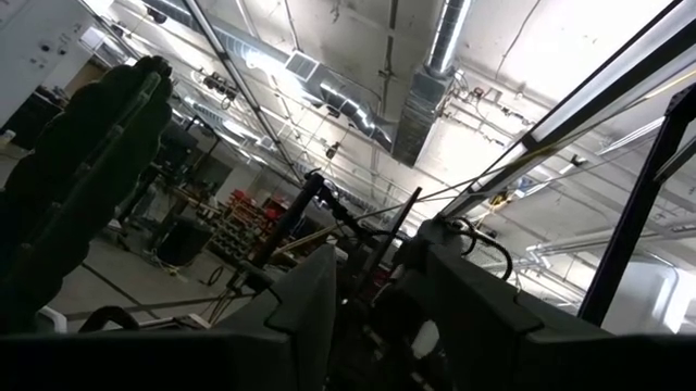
The depth at the surface at <174, 257> is 11.6ft.
The depth at the surface at <432, 25> is 7.8ft.
The depth at the surface at <121, 27> is 15.2ft.
The depth at the surface at <426, 19> is 7.8ft.
